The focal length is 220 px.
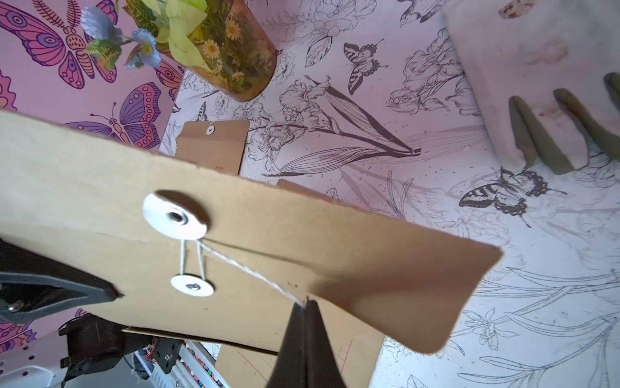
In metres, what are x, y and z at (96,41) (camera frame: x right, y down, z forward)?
(-0.308, -0.204, 0.320)

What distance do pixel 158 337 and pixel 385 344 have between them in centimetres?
47.0

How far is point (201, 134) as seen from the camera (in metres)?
0.532

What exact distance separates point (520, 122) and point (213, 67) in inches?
17.60

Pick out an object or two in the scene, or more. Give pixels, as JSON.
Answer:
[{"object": "white string", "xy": [247, 269]}]

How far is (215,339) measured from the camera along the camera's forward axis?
0.732 feet

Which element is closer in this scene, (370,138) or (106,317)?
(106,317)

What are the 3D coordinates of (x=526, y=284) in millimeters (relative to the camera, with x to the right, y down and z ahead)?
(235, 93, 230)

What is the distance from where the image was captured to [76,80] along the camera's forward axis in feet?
1.678

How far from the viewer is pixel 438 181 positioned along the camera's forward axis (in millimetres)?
284

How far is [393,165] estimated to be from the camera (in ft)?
1.030

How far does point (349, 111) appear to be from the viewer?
360mm

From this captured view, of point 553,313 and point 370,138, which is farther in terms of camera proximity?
point 370,138

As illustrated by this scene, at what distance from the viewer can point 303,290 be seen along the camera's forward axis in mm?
104

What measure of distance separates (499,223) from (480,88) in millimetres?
157

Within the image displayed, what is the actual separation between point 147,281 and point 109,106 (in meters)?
0.656

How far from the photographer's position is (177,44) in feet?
0.875

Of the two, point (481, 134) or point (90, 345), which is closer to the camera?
point (481, 134)
